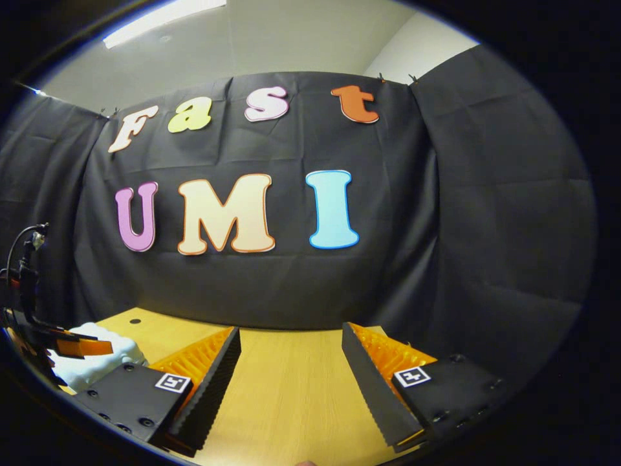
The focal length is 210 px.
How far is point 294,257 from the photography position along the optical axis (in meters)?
0.690

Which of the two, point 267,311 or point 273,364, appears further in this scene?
point 267,311

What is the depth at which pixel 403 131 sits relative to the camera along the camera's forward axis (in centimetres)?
74.2

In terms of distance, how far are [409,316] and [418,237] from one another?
0.367 meters

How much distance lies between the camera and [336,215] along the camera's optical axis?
27.82 inches

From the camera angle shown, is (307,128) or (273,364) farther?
(307,128)

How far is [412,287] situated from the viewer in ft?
2.390

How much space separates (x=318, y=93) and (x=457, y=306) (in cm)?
114.1

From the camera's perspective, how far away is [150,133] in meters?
0.637

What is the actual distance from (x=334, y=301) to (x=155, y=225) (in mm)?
758

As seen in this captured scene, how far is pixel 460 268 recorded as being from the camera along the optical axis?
62.1cm

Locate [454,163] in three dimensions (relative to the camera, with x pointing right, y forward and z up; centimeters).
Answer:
(59.7, 64.6, 32.1)

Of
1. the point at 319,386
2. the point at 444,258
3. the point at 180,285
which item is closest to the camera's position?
the point at 319,386

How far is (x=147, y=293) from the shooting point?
62.9 centimetres

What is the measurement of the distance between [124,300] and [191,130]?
94.1cm

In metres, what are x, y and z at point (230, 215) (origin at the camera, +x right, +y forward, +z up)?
(-0.274, 0.671, 0.069)

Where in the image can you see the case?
[96, 359]

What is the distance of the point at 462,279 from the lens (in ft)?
1.980
